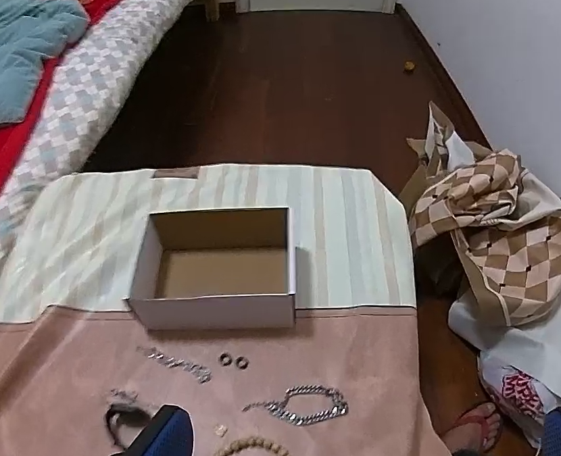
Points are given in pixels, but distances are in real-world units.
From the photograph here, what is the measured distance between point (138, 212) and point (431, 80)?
153.2cm

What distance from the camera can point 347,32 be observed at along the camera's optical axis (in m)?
2.021

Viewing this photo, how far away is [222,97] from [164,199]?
3.673 ft

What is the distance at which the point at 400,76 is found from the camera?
1.708 m

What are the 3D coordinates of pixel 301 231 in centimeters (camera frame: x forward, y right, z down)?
(54.6, 2.8, 0.4)

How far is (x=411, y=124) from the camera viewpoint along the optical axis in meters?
1.466

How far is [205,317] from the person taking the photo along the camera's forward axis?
0.439m

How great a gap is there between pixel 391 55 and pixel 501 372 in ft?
5.267

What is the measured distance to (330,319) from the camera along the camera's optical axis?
45.9 centimetres

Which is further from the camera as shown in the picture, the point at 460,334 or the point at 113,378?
the point at 460,334

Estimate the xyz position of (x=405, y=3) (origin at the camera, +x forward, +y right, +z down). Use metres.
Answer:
(2.087, 0.641, -1.324)

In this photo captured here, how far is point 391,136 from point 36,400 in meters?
1.327

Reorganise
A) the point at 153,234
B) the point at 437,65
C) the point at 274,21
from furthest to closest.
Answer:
the point at 274,21
the point at 437,65
the point at 153,234

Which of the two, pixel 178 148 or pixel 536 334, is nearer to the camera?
pixel 536 334

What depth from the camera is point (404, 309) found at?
0.463m

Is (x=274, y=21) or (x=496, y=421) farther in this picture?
(x=274, y=21)

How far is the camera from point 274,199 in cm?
58.5

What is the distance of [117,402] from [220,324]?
0.148 meters

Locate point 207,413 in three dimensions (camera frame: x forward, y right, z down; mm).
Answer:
(396, -82, 185)

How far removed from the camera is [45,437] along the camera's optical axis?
37.6 centimetres

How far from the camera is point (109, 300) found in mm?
490

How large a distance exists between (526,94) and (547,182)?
0.914ft

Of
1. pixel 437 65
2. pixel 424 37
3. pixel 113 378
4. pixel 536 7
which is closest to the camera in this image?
pixel 113 378
